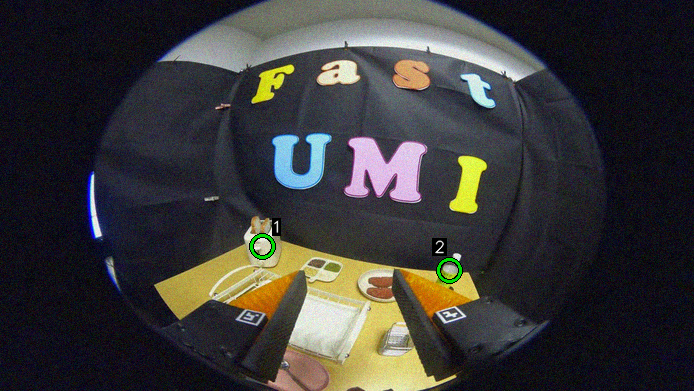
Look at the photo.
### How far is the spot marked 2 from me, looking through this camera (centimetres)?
about 46.1 cm

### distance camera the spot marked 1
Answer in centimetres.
about 56.6 cm

